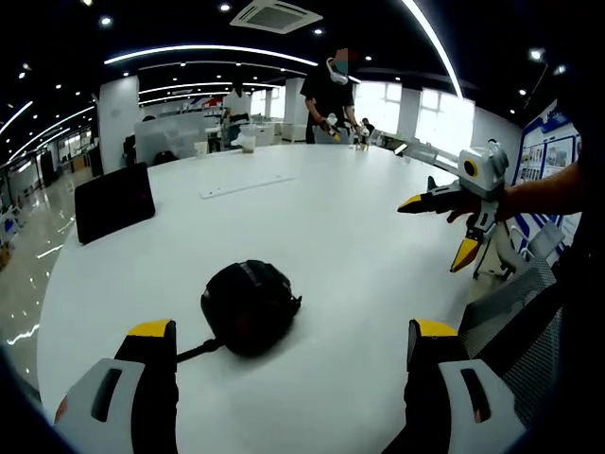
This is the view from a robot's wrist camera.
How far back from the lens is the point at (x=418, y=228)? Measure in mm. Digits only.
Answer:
441
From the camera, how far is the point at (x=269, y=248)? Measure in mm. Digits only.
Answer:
338
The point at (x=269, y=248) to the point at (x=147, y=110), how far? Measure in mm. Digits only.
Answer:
6865
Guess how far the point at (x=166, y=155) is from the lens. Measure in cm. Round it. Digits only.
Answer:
91
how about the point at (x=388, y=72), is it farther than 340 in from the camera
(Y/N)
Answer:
N
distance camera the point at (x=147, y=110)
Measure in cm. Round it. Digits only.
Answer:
394
